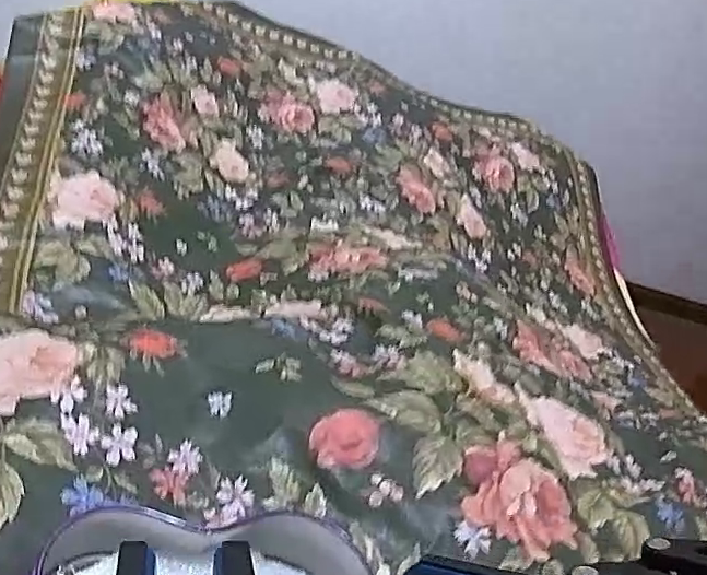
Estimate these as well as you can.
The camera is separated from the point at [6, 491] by 18.9 centimetres.
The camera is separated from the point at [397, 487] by 24.5 centimetres.
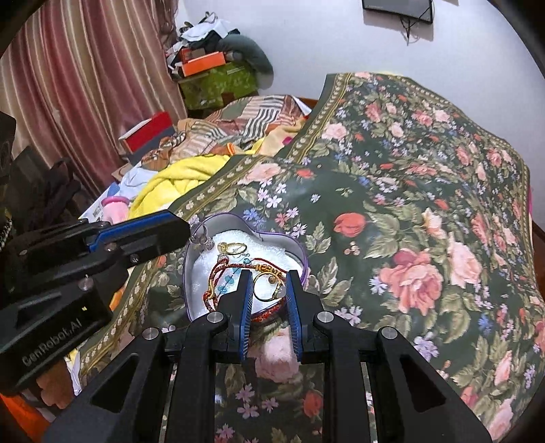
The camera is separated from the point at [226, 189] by 25.5 centimetres.
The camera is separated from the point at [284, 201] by 22.6 centimetres.
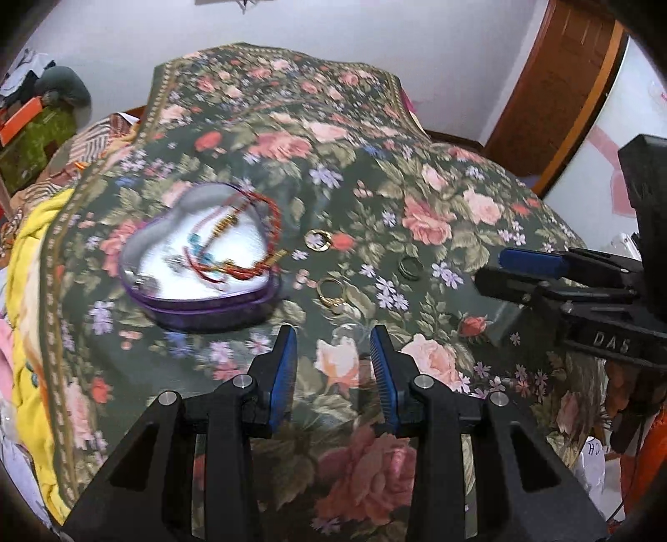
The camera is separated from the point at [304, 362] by 13.9 centimetres.
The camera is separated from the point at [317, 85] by 53.5 centimetres.
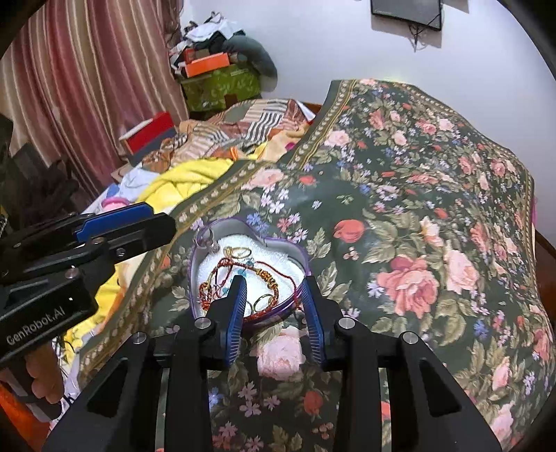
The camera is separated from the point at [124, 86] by 102.6 centimetres.
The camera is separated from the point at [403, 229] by 18.3 centimetres.
